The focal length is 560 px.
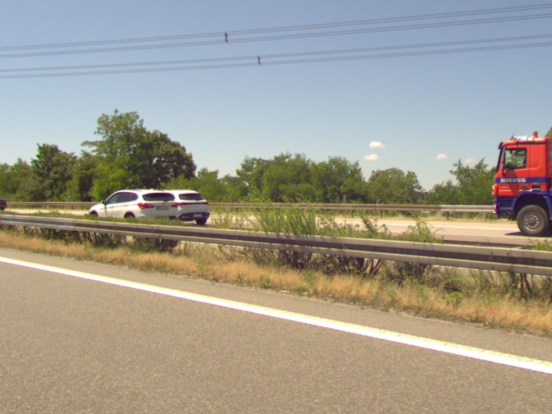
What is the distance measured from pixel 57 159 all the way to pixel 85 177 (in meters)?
8.82

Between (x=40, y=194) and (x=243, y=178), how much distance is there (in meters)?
34.4

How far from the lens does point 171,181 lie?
5896cm

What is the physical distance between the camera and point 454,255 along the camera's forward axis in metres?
7.66

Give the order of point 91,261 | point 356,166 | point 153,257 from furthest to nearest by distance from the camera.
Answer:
point 356,166
point 91,261
point 153,257

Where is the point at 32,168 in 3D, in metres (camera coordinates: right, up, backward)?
(-29.32, 4.56, -69.91)

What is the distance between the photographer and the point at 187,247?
42.9ft

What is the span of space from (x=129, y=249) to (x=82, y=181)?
50.7m

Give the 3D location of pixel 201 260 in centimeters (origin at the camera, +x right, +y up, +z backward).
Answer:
(-152, -105, -1175)

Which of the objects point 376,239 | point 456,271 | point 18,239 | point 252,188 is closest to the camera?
point 456,271

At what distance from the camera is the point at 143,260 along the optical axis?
1181 cm

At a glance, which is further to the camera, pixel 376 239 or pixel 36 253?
pixel 36 253

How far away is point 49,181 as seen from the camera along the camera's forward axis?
222ft

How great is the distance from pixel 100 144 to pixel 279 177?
2841 centimetres

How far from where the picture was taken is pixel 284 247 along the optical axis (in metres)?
9.96

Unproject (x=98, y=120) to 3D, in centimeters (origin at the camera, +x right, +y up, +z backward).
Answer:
(-1771, 844, -5728)

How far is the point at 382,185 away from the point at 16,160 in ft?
199

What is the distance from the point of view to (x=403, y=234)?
28.8 feet

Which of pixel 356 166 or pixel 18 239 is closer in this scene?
pixel 18 239

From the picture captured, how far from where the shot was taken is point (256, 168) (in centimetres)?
4398

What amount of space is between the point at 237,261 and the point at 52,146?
64.5 m

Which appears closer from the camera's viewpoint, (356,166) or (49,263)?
(49,263)

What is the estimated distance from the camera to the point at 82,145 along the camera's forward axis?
60.9m
